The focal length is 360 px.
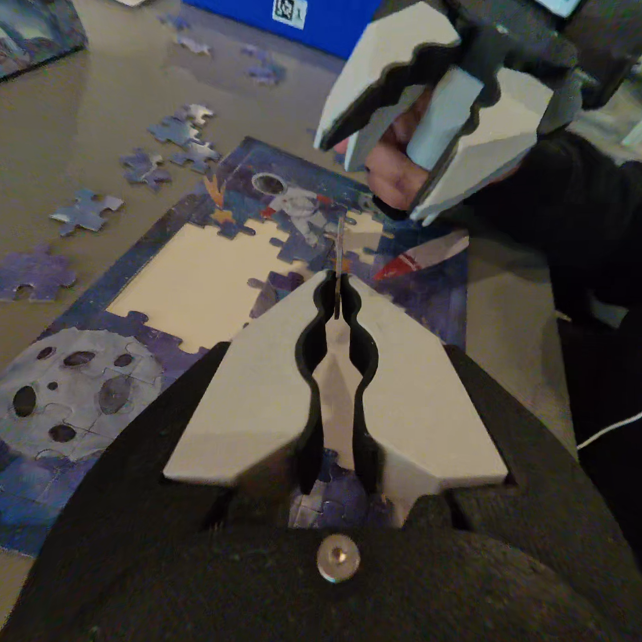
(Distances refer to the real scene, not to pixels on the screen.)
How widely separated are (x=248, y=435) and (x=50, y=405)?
0.132m

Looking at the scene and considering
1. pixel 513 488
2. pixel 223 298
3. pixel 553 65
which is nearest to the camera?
pixel 513 488

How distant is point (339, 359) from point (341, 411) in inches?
1.23

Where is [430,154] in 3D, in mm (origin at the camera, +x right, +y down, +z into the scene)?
(62, -94, 196)

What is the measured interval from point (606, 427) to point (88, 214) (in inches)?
13.59

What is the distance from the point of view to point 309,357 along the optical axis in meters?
0.092

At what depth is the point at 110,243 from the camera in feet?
0.709

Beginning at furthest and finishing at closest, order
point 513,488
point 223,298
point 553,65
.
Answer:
point 223,298 > point 553,65 > point 513,488

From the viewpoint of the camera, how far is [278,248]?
0.246 meters

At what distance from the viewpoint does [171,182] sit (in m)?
0.259

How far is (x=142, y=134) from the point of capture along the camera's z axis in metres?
0.282

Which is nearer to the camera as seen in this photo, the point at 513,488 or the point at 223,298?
the point at 513,488

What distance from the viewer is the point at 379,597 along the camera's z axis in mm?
47

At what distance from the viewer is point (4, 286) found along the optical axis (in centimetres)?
18.5

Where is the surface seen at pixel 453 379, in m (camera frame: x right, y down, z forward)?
(0.032, 0.014, 0.084)

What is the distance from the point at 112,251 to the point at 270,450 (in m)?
0.192

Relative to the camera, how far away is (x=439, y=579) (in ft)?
0.157

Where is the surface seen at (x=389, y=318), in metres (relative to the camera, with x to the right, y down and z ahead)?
(0.021, -0.001, 0.106)

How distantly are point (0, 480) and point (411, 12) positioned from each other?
24.2cm

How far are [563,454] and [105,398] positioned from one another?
173 mm

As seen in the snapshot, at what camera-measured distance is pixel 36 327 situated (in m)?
0.178

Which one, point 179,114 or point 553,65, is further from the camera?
point 179,114
